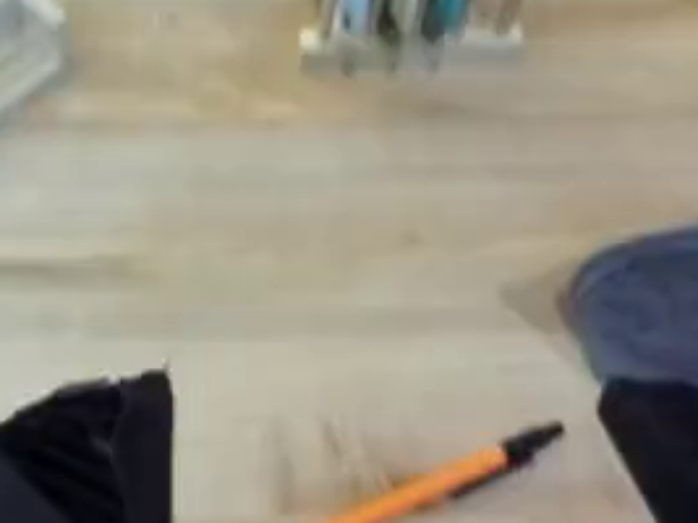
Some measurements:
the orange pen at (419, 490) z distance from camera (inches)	17.3
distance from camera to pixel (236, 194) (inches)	20.2
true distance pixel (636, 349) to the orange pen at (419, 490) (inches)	4.8
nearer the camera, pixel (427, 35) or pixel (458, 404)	pixel (458, 404)
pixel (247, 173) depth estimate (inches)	20.5
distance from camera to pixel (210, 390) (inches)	17.9
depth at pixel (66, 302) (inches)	18.4
